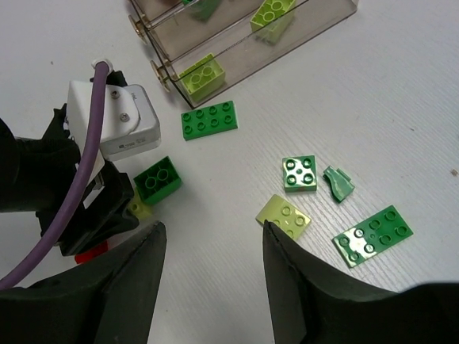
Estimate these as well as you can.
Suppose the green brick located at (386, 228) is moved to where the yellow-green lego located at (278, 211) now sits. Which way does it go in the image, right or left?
Left.
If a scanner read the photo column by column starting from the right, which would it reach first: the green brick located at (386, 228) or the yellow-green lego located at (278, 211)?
The green brick.
